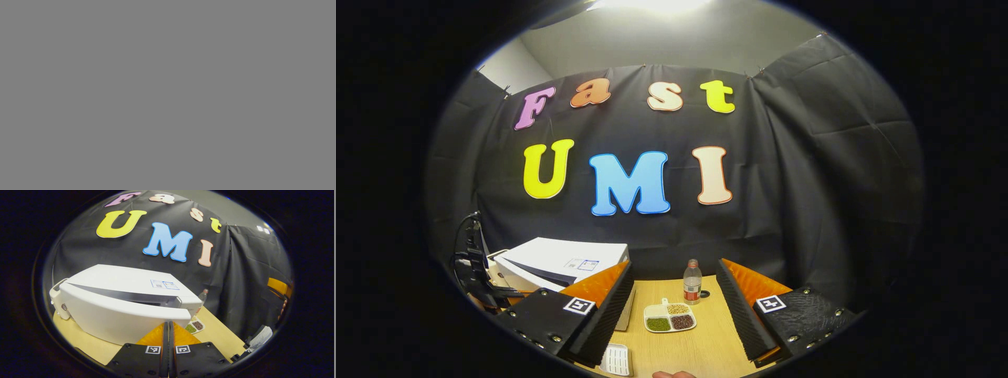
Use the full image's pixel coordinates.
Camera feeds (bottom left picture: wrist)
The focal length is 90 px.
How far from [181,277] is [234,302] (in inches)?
28.20

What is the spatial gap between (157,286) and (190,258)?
0.548 meters

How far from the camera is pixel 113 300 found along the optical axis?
12.7 centimetres

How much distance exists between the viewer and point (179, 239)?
0.570 m

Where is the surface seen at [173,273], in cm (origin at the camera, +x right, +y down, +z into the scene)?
(5.3, -11.0, 66.1)

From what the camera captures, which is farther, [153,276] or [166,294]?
[153,276]

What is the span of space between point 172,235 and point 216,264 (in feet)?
1.920

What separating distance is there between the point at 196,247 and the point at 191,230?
0.195m

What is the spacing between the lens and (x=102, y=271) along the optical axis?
0.778 ft

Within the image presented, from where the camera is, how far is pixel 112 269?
284 mm

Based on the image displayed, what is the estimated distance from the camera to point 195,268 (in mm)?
711

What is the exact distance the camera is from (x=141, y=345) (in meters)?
0.063

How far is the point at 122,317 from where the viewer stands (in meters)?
0.120

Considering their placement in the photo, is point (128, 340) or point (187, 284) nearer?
point (128, 340)

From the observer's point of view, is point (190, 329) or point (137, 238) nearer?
point (190, 329)

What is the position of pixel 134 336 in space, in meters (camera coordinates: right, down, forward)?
(-0.075, 0.132, 0.147)

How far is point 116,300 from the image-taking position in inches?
5.09
